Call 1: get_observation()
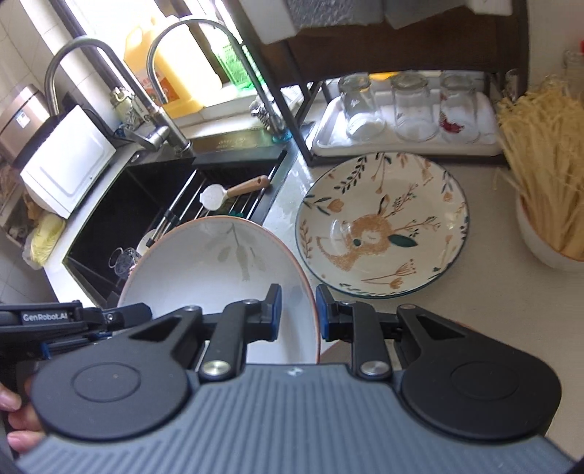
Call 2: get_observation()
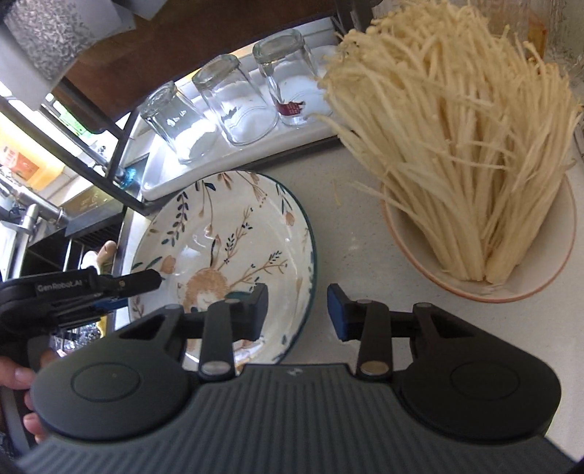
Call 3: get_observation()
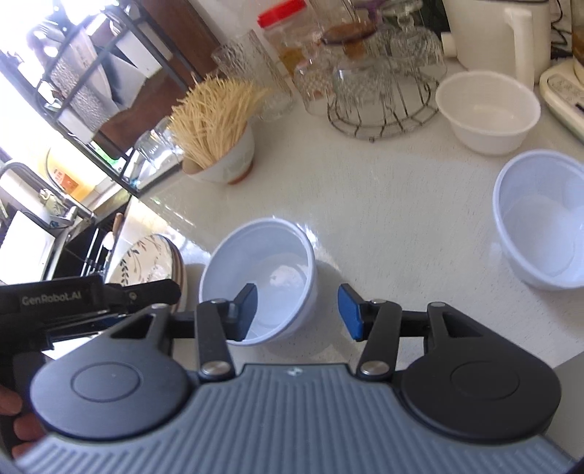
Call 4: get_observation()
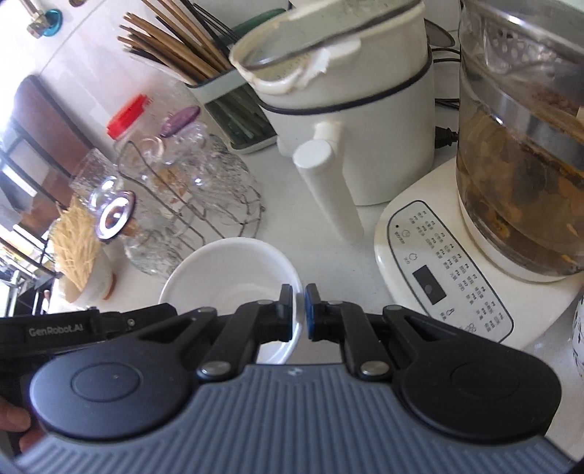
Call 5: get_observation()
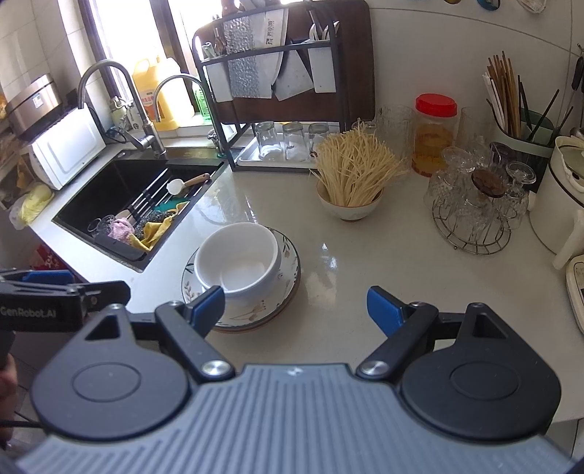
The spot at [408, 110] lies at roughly 46.5cm from the camera.
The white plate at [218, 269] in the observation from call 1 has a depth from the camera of 17.9cm.
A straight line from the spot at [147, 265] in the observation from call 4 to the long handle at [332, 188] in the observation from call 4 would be 20.6cm long.
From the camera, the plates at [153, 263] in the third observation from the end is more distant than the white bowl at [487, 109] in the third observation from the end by 10.0cm.
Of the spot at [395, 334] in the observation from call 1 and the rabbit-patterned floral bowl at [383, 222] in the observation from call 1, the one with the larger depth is the rabbit-patterned floral bowl at [383, 222] in the observation from call 1.
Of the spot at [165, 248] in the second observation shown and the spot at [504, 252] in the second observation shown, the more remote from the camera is the spot at [165, 248] in the second observation shown.
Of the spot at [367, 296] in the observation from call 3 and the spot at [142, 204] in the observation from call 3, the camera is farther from the spot at [142, 204] in the observation from call 3.
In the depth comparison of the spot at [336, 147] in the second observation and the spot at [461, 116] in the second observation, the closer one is the spot at [461, 116] in the second observation.
